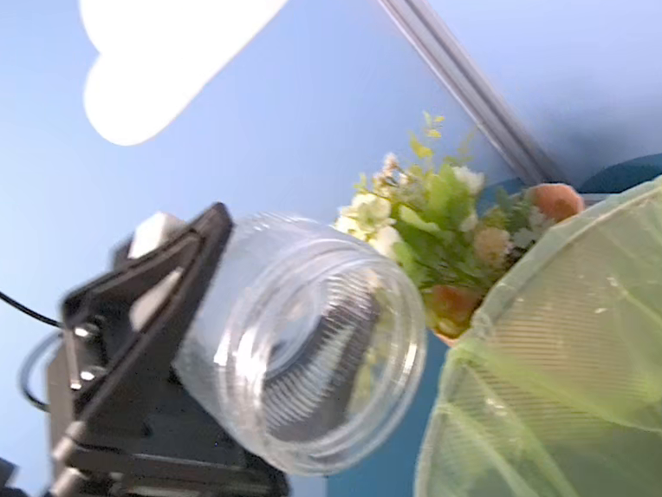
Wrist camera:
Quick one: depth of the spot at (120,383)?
8.4 inches
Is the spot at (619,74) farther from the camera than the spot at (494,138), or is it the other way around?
the spot at (494,138)
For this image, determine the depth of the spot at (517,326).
14.1 inches
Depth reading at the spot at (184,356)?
8.6 inches
